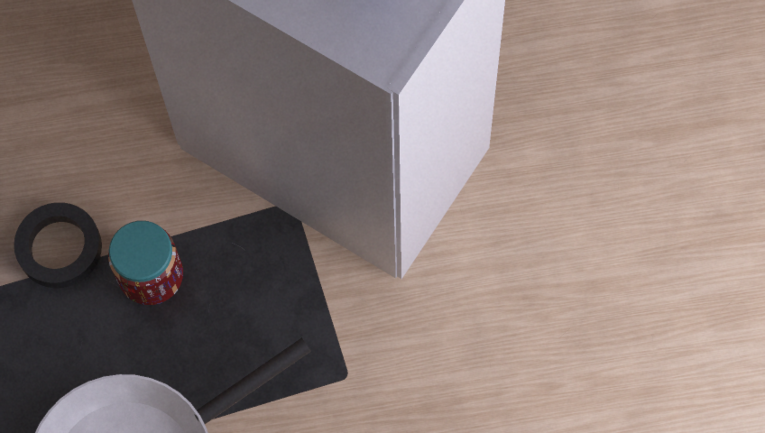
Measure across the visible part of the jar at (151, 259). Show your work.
Real span ≈ 8.6 cm
Opposite edges: (114, 275), (176, 250)
Span in pixels = sqrt((176 - 114)^2 + (275 - 250)^2) = 67 px
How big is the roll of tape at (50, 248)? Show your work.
Real span ≈ 11.3 cm
Opposite edges: (20, 264), (95, 226)
Span in pixels = sqrt((95 - 20)^2 + (264 - 226)^2) = 84 px
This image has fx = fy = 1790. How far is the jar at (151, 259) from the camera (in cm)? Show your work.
Depth = focal length * real span / span in pixels = 1790 * 8.6 / 67 = 229.8 cm
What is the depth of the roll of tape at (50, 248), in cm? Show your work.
Depth = focal length * real span / span in pixels = 1790 * 11.3 / 84 = 240.8 cm
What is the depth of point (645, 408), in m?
2.367
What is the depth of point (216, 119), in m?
2.290
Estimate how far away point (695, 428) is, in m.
2.357
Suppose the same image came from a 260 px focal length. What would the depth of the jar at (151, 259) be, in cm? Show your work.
Depth = focal length * real span / span in pixels = 260 * 8.6 / 67 = 33.4 cm
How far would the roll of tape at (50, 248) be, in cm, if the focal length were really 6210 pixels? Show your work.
Depth = focal length * real span / span in pixels = 6210 * 11.3 / 84 = 835.4 cm
